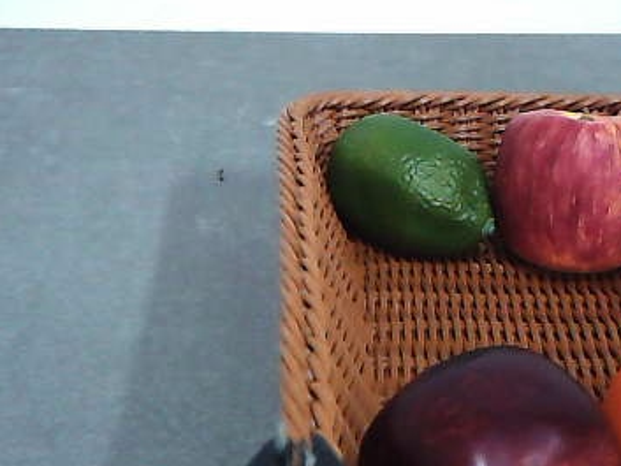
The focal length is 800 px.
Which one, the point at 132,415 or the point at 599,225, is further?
the point at 599,225

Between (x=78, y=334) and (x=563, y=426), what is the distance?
0.212 meters

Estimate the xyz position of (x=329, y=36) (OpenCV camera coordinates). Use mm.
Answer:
(17, -173, 711)

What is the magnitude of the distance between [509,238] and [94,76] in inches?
14.73

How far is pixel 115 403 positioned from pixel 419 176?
157 mm

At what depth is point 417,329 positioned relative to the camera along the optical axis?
0.326 meters

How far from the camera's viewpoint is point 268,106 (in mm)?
563

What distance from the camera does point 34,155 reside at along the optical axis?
0.484 meters

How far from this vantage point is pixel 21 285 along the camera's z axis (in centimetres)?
36.6

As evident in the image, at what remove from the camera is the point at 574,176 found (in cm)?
32.6

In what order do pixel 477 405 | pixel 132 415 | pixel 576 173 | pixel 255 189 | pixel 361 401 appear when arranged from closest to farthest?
pixel 477 405, pixel 361 401, pixel 132 415, pixel 576 173, pixel 255 189

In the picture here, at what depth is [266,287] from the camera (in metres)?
0.369

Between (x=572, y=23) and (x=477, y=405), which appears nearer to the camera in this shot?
(x=477, y=405)

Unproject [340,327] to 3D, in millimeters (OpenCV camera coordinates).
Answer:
(10, 33, 272)

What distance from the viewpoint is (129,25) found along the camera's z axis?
697mm

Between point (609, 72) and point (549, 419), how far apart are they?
505mm

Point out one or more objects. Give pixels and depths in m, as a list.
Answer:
- red apple [579,189]: 0.326 m
- dark red fruit [491,456]: 0.192 m

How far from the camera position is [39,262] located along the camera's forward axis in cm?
38.3
